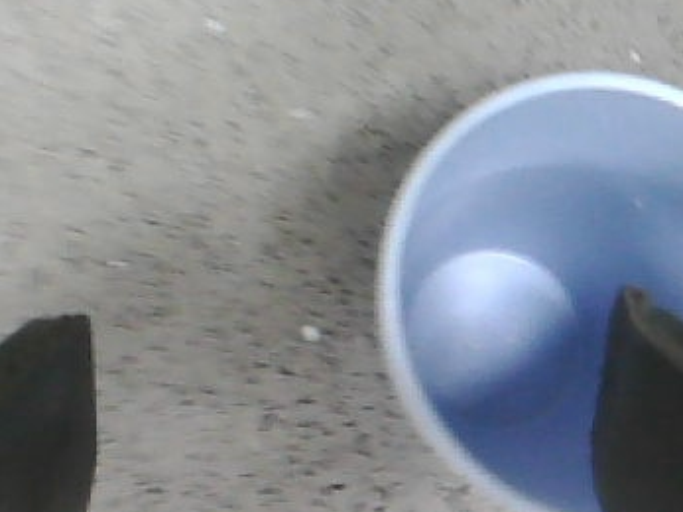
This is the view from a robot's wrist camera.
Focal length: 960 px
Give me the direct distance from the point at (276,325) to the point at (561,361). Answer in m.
0.078 m.

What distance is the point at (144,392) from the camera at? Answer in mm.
261 mm.

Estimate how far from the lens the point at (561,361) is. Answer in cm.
26.6 cm.

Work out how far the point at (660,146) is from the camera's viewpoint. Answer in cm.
19.0 cm.

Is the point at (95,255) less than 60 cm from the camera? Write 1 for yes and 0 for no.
1

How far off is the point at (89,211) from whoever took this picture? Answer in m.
0.268 m.

